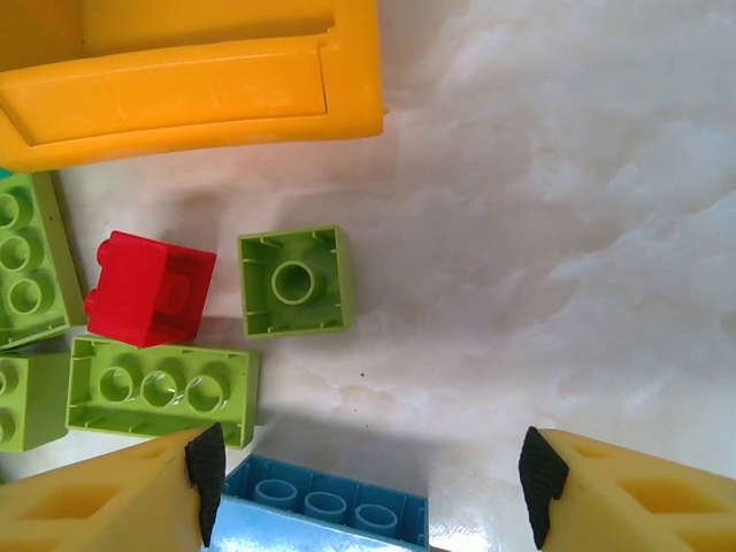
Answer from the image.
The blue brick is located 5.7 cm from the end effector's fingertips.
The red lego at (150,288) is located 8.2 cm from the end effector's fingertips.
The orange container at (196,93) is located 10.5 cm from the end effector's fingertips.
The green lego at (294,281) is located 6.4 cm from the end effector's fingertips.
